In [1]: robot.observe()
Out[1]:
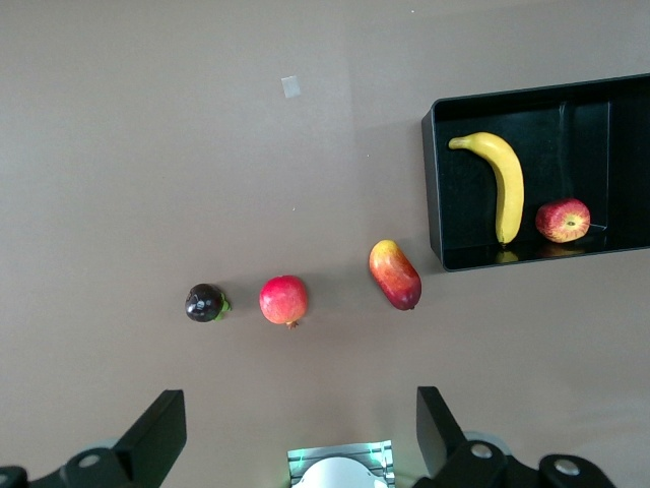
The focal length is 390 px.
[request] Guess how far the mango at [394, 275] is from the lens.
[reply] Roughly 0.618 m.
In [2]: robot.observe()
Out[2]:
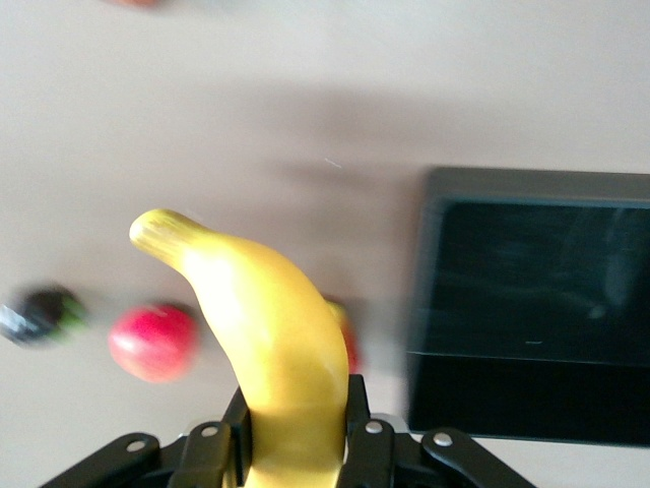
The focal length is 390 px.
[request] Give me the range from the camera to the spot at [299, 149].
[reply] Roughly 0.349 m.
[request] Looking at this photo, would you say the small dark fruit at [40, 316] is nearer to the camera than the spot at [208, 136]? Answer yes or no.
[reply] No.
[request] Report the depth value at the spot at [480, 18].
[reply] Roughly 0.294 m.
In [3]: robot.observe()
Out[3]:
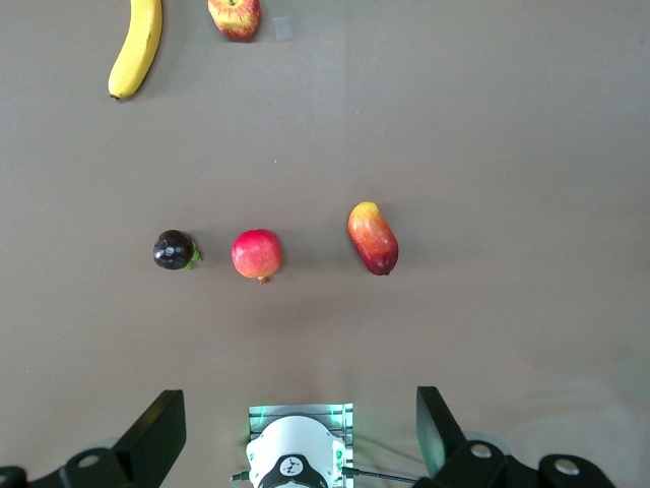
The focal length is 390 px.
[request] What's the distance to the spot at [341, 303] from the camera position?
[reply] Roughly 0.686 m.
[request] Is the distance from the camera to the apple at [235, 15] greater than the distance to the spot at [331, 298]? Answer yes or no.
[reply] No.
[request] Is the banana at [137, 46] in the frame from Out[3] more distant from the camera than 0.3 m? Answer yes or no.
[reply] Yes.
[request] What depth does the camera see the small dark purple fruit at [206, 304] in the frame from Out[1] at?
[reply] Roughly 0.623 m.
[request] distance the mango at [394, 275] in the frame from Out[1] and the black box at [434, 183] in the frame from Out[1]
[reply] Roughly 0.152 m.
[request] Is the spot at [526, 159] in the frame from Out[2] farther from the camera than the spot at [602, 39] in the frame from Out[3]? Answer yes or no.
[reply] No.
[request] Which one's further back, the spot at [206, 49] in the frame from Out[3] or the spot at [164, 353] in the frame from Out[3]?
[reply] The spot at [164, 353] in the frame from Out[3].
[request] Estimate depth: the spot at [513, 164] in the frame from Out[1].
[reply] Roughly 0.599 m.
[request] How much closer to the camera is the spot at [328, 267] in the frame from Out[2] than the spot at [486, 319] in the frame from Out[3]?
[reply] 0.299 m.
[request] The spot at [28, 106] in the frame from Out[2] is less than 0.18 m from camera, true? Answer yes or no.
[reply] No.
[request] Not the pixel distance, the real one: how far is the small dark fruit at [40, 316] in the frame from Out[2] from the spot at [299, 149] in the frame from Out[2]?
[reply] Roughly 0.318 m.
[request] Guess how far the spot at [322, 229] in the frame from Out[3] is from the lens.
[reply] Roughly 0.650 m.
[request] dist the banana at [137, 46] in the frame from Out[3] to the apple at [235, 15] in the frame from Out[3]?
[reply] Roughly 0.149 m.
